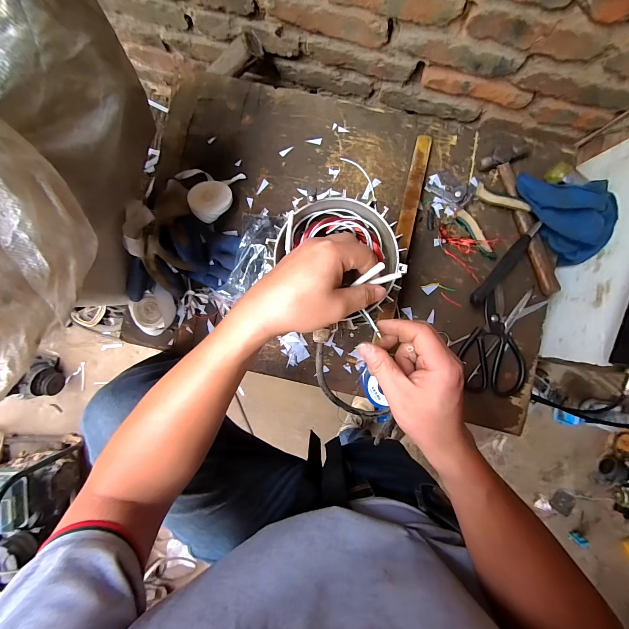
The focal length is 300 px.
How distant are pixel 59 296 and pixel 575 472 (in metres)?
1.545

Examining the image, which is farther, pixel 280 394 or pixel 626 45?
pixel 280 394

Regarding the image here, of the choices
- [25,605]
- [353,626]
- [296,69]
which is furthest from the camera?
[296,69]

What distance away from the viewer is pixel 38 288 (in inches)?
9.02

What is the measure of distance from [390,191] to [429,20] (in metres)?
0.276

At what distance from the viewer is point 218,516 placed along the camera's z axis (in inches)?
13.99

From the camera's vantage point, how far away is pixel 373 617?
22.9 centimetres

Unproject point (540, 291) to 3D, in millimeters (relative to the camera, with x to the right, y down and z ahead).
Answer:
(354, -36, 469)

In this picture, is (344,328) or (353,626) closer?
(353,626)

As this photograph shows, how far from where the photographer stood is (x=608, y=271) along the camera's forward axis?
42.1cm

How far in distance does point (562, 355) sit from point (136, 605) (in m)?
0.574

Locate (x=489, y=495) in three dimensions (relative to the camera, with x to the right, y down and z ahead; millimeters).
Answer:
(156, 161, 265)

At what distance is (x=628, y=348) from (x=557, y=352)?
114mm

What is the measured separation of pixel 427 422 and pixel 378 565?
0.146 m

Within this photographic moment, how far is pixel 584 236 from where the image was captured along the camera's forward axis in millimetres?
420

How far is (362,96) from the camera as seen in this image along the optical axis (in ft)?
2.149

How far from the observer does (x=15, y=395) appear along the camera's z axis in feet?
3.822

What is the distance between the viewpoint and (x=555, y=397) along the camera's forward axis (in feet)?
3.720

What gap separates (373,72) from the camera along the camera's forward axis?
0.594 metres

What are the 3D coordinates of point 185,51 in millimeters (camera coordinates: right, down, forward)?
(-274, -556, 632)

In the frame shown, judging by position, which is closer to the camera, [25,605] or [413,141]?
[25,605]

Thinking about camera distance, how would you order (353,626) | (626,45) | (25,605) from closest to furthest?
(25,605)
(353,626)
(626,45)

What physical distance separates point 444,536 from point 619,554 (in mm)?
1186
